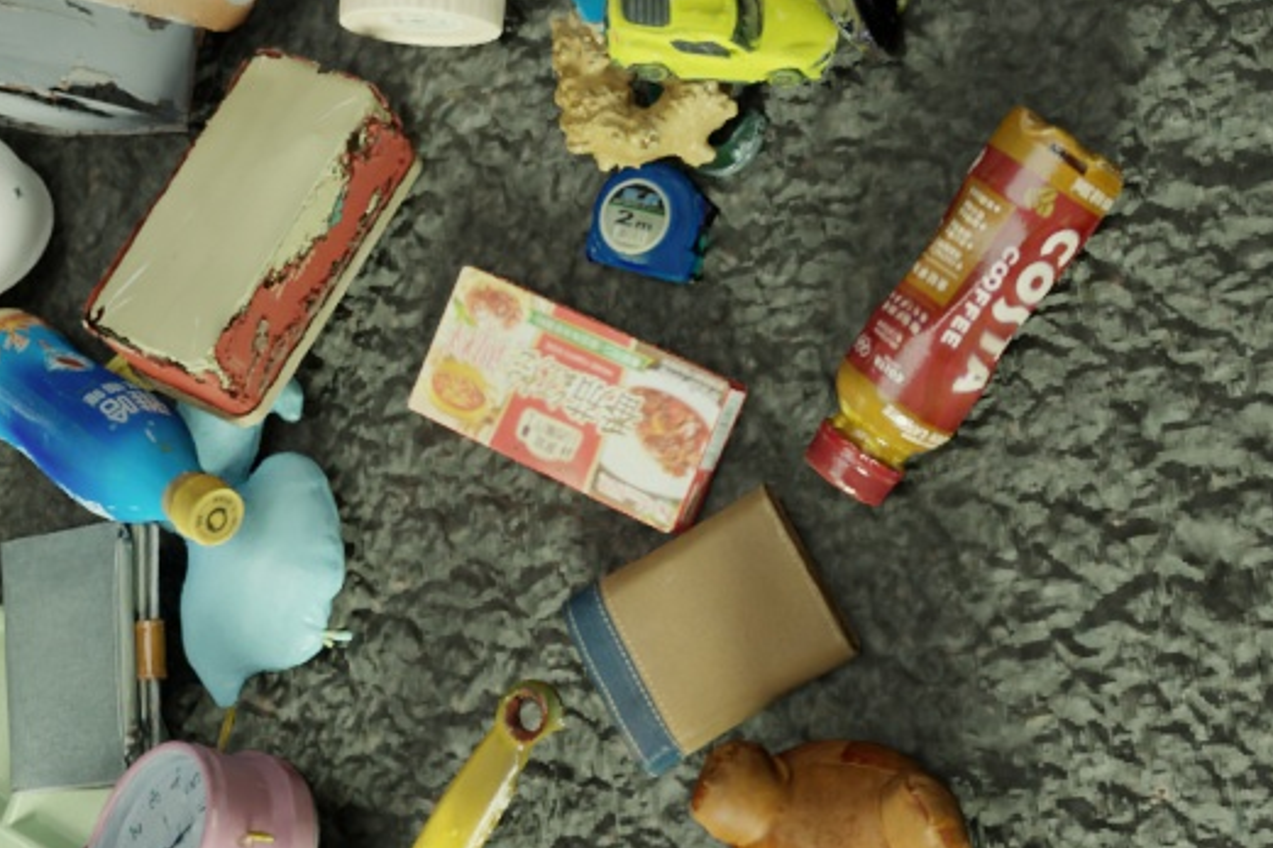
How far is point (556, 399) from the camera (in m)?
1.030
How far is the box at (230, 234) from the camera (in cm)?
107.2
